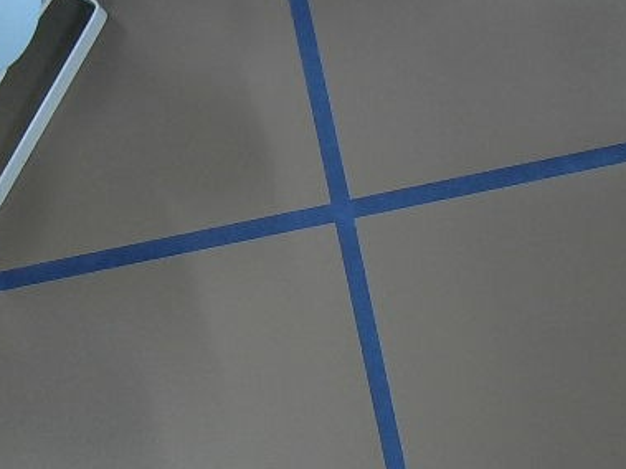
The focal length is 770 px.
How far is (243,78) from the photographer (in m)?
0.41

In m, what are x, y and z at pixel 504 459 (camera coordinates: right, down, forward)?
(0.099, 0.117, 0.389)

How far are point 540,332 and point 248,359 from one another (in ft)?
0.50

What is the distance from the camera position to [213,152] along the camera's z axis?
1.329ft

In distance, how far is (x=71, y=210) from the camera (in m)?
0.41

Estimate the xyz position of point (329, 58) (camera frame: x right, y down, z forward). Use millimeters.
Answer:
(9, -91, 406)

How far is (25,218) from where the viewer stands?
0.41 metres

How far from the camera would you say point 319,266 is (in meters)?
0.40

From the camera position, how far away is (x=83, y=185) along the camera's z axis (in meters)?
0.41

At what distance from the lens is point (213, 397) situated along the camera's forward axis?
15.64 inches

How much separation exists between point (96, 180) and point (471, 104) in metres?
0.20

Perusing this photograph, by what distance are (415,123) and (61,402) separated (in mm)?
234

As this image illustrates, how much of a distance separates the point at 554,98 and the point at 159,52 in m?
0.21

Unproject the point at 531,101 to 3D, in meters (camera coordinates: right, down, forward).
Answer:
(0.113, -0.069, 0.400)

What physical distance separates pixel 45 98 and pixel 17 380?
14.6cm

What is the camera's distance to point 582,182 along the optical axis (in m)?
0.40

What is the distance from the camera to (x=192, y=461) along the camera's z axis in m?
0.40

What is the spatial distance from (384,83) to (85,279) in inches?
7.32
